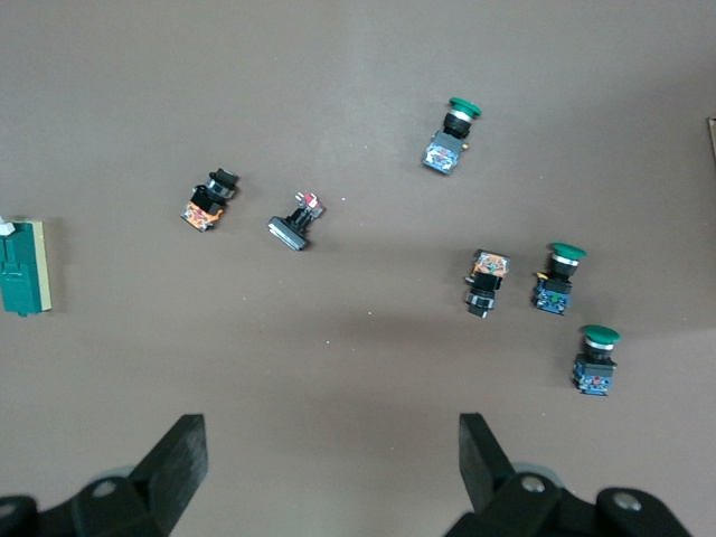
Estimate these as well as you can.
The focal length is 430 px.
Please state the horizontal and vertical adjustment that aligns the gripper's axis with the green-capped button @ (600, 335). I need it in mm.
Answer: 294 millimeters right and 55 millimeters down
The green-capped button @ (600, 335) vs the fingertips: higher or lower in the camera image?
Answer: higher
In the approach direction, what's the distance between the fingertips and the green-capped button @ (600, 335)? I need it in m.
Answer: 0.332 meters
